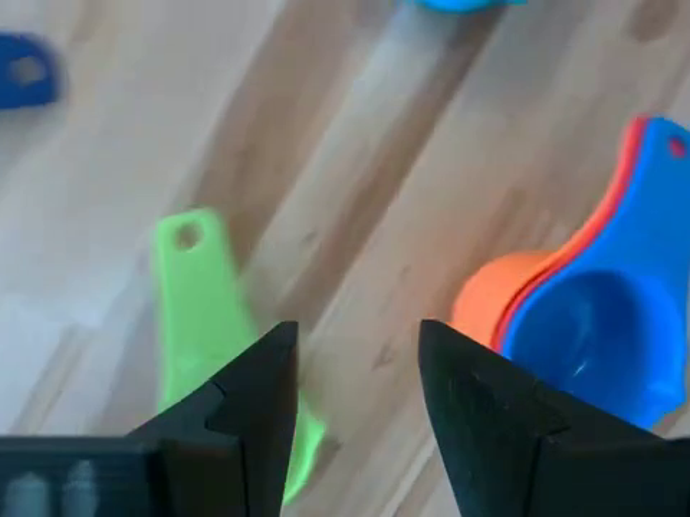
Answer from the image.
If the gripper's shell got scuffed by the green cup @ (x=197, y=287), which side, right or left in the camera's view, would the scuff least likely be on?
Right

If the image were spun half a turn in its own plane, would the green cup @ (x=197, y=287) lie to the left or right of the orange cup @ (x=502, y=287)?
Right

